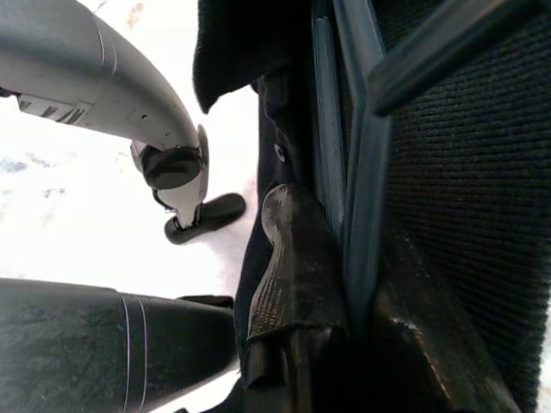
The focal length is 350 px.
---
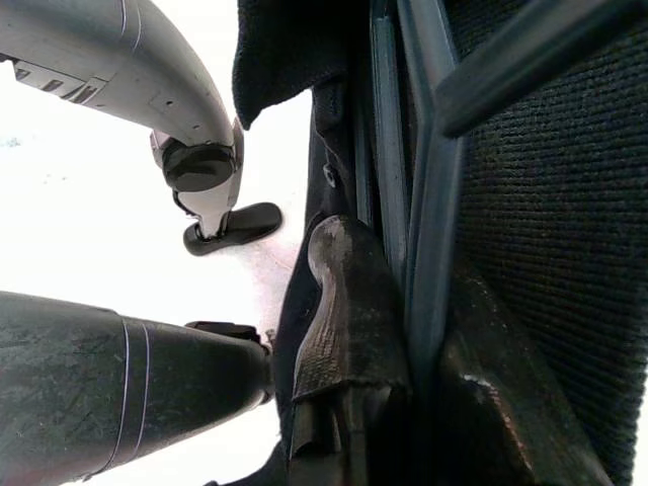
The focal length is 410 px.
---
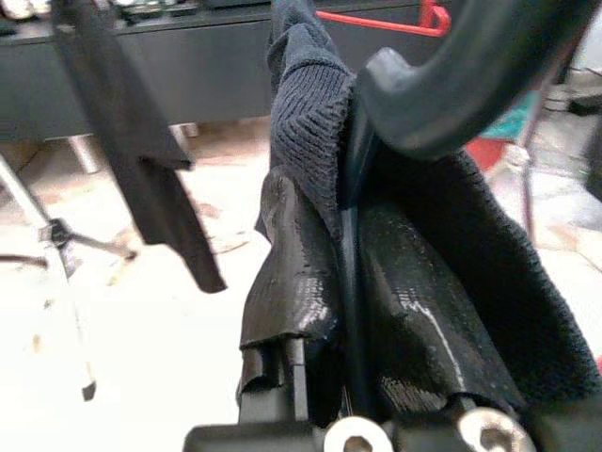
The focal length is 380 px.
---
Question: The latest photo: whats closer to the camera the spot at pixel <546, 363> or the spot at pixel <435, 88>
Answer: the spot at pixel <435, 88>

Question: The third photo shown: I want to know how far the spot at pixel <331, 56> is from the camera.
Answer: 105 mm

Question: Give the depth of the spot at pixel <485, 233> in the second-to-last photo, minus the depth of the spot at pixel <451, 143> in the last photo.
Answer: 23 mm

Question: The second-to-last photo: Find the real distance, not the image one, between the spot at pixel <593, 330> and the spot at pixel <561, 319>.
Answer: 6 mm

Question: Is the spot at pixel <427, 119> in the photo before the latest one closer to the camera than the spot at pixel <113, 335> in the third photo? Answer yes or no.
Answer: yes

